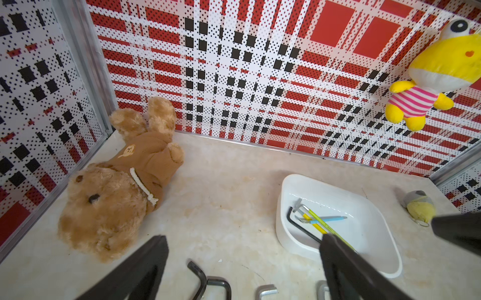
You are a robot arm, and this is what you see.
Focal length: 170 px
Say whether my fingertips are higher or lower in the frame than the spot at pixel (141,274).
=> higher
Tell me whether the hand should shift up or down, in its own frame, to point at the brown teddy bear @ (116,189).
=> down
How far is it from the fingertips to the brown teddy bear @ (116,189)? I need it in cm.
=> roughly 26.2cm
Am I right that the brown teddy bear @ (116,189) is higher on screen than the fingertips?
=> yes
